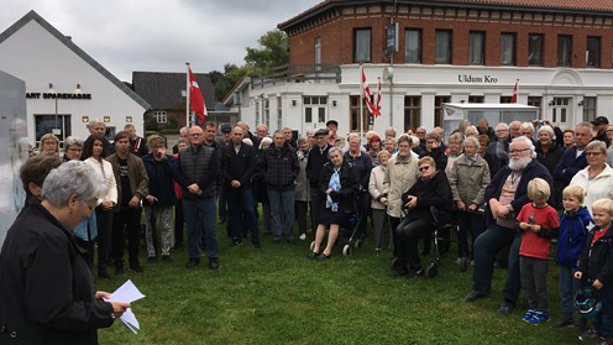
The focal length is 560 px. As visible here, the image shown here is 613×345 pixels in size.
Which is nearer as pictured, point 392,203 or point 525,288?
point 525,288

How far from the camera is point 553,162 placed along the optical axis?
8.60 m

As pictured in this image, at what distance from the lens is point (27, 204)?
10.4 ft

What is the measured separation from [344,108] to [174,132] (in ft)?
111

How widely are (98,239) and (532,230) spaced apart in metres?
5.49

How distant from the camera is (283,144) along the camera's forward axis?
32.1 feet

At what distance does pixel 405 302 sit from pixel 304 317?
129cm

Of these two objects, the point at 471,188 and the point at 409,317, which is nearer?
the point at 409,317

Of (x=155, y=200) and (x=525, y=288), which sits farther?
(x=155, y=200)

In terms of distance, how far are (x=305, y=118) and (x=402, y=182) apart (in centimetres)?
2093

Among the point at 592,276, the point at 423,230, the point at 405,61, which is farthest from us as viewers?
the point at 405,61

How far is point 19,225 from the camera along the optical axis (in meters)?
2.76

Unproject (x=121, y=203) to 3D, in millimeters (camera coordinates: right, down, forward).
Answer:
(-2568, 429, 7848)

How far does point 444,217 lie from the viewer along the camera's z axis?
778cm

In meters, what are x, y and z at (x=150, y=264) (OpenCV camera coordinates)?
(-2.38, 1.39, 8.63)

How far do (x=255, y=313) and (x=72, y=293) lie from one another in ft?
12.3

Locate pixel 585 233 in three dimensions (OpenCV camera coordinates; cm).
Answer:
(274, 59, 551)

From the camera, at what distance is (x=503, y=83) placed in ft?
103

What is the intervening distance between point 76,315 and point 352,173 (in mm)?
6637

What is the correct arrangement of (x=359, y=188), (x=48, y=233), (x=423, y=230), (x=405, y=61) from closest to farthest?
(x=48, y=233), (x=423, y=230), (x=359, y=188), (x=405, y=61)

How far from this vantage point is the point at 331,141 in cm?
1039

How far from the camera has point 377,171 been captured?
8.98 metres

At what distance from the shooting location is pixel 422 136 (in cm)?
1162
